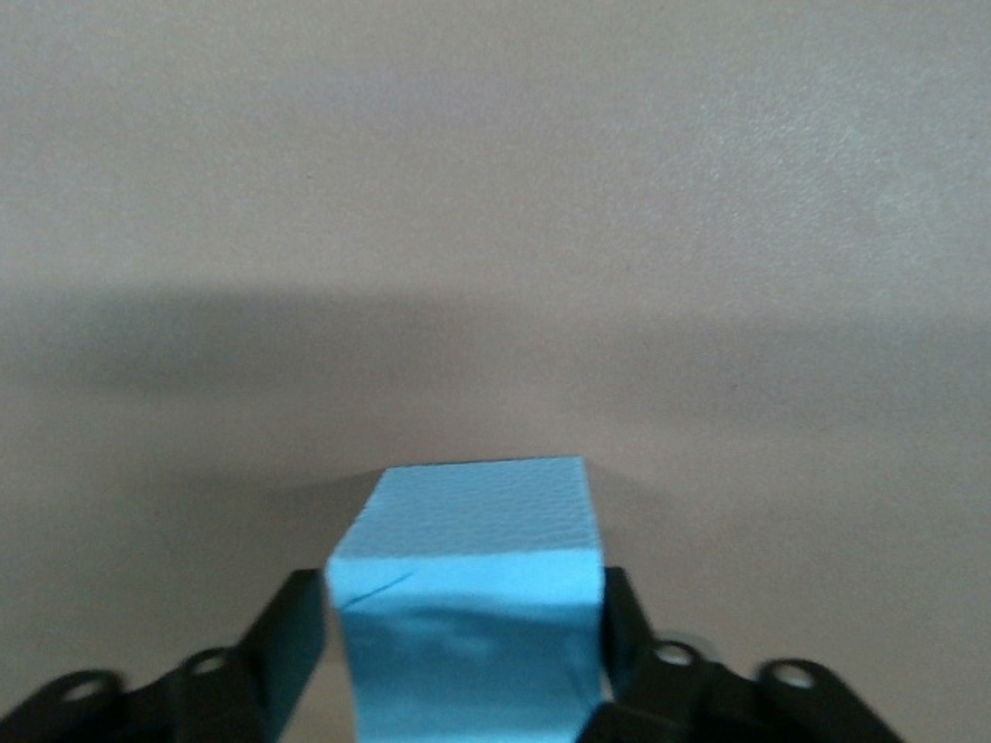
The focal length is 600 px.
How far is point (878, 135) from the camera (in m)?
0.157
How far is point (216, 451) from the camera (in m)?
0.182
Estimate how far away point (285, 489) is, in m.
0.184
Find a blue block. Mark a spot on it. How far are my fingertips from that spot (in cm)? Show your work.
Where the fingertips would meet: pixel (459, 592), depth: about 16.4 cm
Blue block: pixel (466, 571), depth: about 12.2 cm
Ahead = object depth - fingertip depth = 12.2 - 16.4 = -4.2 cm
Right of the fingertips: about 0.4 cm
Down from the fingertips: about -1.9 cm
Straight-line distance = sqrt(ahead^2 + right^2 + down^2) = sqrt((-4.2)^2 + 0.4^2 + (-1.9)^2) = 4.6 cm
